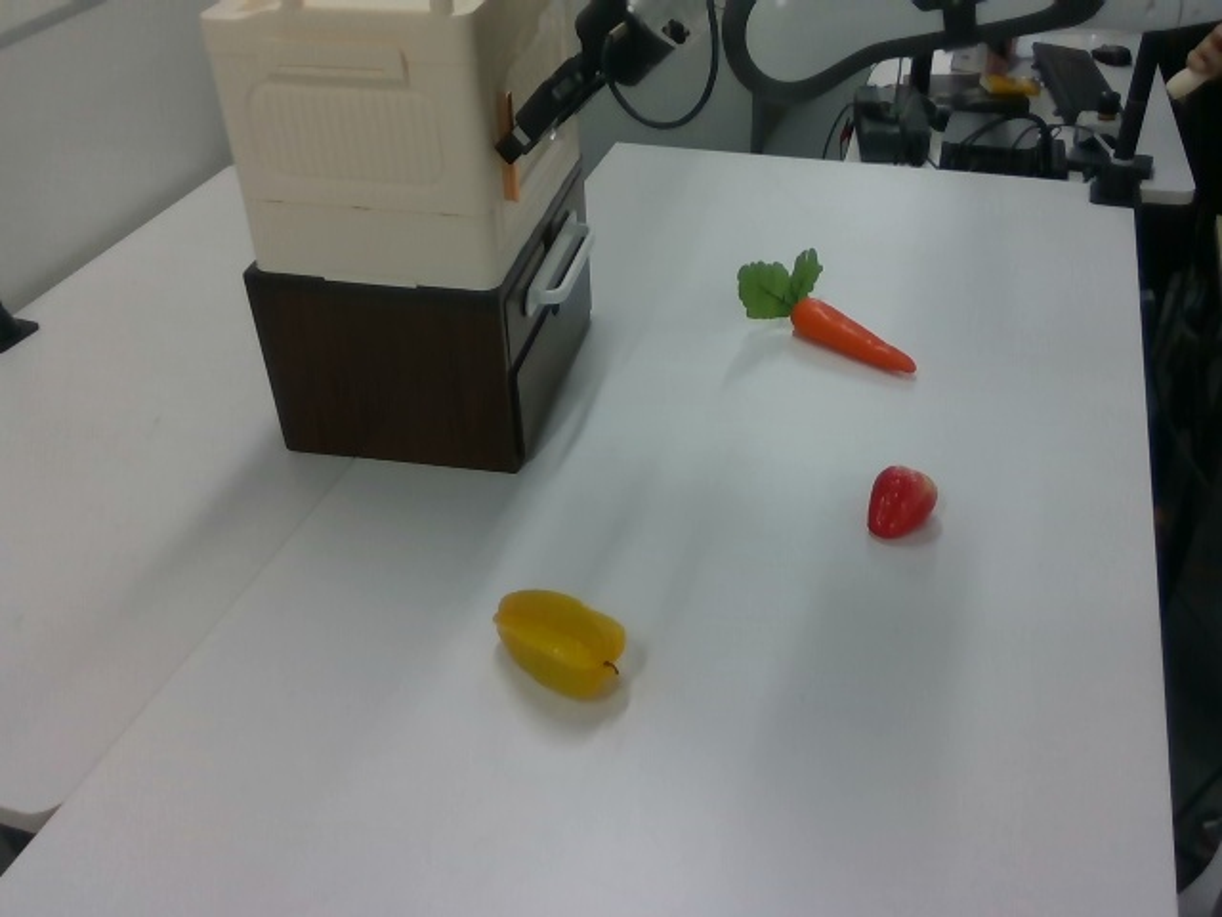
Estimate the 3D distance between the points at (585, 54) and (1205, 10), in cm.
46.1
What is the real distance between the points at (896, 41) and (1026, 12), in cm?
8.7
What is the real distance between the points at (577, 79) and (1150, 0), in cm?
43.3
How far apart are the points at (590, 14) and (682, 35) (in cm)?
8.3
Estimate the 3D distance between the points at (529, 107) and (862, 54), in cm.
29.0
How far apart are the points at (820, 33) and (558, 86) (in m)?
0.239
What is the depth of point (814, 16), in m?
0.807
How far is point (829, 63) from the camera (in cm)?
82.5
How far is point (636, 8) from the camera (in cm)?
92.1
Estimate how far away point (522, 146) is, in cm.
103.1
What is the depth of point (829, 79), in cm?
83.7
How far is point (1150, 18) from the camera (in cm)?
82.1
